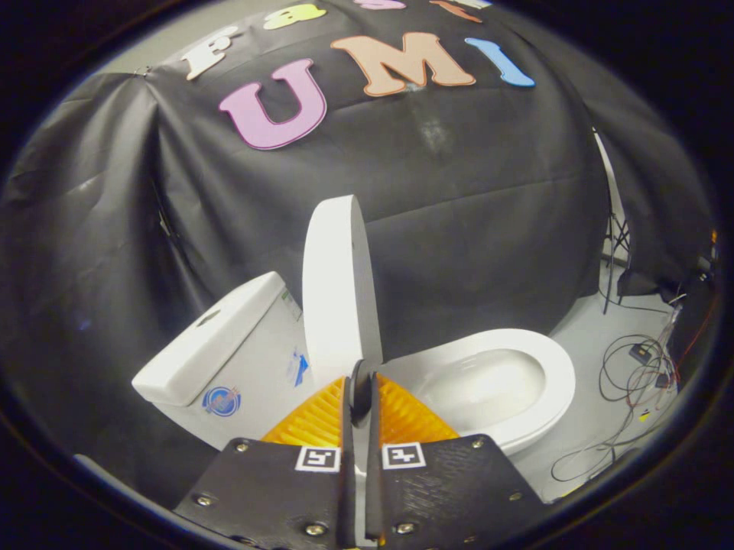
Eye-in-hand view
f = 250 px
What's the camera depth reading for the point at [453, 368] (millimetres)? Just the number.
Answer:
488
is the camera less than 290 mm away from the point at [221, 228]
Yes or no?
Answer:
no
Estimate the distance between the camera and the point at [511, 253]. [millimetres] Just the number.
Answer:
684
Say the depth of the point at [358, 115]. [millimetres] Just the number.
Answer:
556
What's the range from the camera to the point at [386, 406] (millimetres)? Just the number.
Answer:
101
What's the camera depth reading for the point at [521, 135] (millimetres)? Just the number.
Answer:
531
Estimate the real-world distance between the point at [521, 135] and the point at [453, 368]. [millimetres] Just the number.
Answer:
771
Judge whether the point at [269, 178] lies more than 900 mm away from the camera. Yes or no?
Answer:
no
